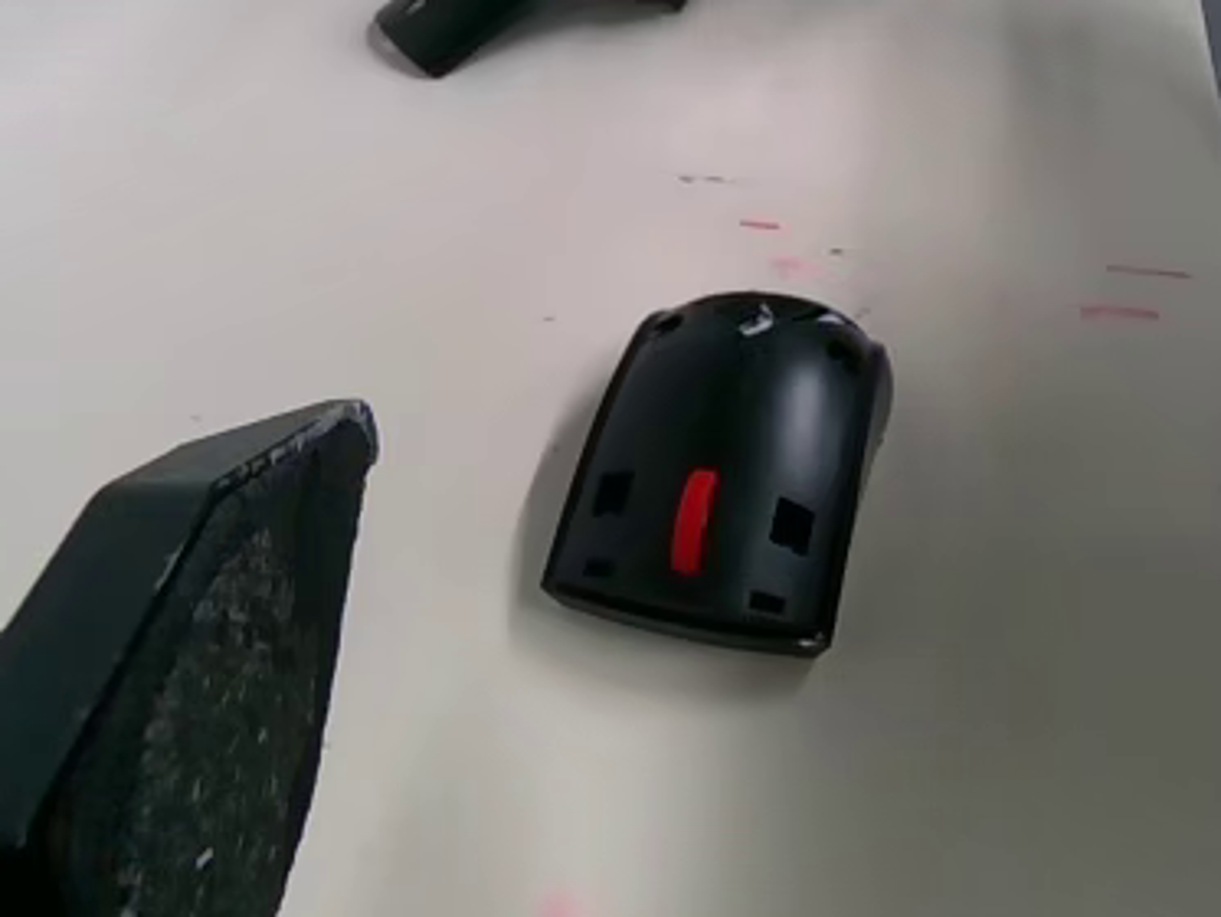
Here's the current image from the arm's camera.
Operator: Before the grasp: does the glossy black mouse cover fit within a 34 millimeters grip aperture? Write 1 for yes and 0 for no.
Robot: 0
